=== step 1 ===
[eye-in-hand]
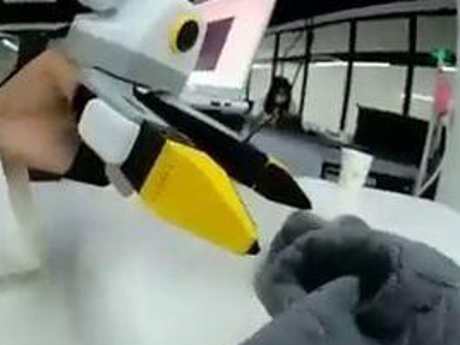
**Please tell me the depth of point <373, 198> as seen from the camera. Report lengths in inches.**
~30.0 inches

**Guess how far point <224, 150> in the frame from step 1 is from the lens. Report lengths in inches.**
~10.2 inches

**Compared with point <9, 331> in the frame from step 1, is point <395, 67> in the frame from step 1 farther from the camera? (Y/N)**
Y

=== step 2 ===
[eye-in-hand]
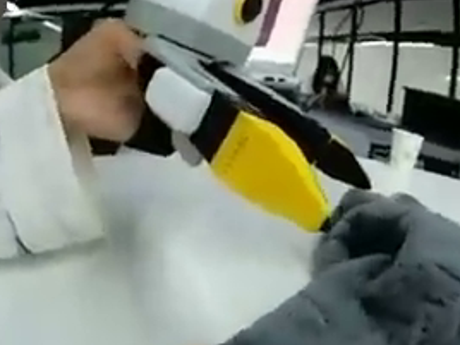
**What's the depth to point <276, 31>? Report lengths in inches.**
~24.1 inches

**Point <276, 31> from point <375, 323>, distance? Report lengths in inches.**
~21.8 inches

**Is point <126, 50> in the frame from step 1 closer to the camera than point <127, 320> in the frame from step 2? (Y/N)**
N

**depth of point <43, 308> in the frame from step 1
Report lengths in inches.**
~6.9 inches

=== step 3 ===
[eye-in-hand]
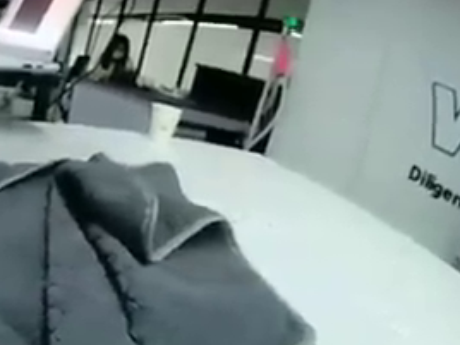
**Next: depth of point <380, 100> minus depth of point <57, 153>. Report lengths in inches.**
~81.5 inches

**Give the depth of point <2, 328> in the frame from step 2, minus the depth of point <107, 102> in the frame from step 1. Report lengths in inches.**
-1.6 inches

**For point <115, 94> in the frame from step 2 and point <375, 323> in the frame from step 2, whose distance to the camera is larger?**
point <115, 94> in the frame from step 2

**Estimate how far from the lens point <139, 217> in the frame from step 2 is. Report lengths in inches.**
~11.1 inches

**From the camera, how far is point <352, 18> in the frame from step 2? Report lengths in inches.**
~194.6 inches

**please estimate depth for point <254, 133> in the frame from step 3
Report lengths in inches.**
~116.3 inches

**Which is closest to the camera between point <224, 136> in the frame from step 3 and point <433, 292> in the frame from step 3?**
point <433, 292> in the frame from step 3

